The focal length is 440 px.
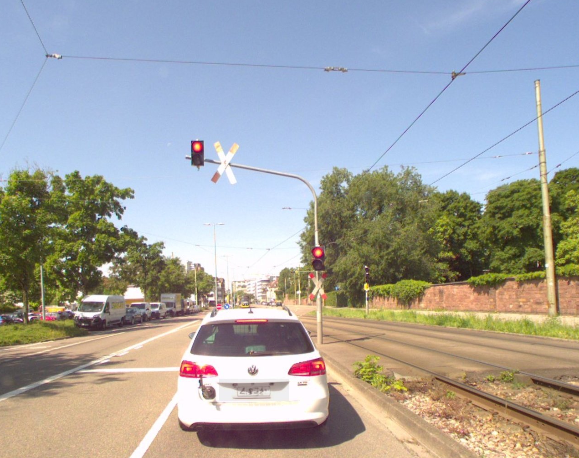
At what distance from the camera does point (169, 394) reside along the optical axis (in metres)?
6.77

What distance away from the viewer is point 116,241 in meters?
31.3

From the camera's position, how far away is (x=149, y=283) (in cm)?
5292

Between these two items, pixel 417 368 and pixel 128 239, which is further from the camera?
pixel 128 239

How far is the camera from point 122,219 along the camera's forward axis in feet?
117

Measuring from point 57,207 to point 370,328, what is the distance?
1874 centimetres

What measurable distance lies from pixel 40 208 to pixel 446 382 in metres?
25.8

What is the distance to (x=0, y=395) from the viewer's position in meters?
6.70

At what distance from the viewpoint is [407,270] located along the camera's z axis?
2314 inches

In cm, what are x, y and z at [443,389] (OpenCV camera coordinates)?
(231, 242, 674)

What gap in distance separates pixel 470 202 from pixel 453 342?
7652 cm

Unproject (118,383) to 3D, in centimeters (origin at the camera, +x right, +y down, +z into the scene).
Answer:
(-328, 289, 777)

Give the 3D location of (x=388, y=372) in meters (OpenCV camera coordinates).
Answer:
(1.79, 2.64, 8.13)

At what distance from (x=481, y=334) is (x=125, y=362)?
11535 mm

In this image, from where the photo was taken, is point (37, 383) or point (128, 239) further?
point (128, 239)

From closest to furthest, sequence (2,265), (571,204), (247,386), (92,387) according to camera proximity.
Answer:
(247,386), (92,387), (2,265), (571,204)

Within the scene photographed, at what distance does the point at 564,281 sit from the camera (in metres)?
21.6

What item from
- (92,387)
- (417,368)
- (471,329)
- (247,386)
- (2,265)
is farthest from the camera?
(2,265)

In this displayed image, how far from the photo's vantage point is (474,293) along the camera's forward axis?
2938 centimetres

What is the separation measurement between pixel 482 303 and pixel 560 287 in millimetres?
6877

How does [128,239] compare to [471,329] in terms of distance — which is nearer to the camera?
[471,329]

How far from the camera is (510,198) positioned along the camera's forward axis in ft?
272

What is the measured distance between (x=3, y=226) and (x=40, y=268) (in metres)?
7.68
